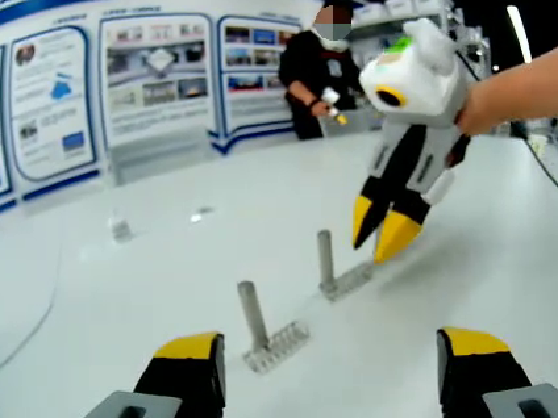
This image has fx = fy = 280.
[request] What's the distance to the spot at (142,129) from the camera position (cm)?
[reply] Its depth is about 185.8 cm.
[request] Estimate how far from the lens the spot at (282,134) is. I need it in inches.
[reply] It's 103.0 in away.
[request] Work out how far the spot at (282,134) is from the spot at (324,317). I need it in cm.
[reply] roughly 253.1 cm
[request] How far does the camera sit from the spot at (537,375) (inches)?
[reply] About 3.9 in.
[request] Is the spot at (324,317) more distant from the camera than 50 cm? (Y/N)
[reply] N
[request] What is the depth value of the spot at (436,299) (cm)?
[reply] 20.5 cm, roughly.
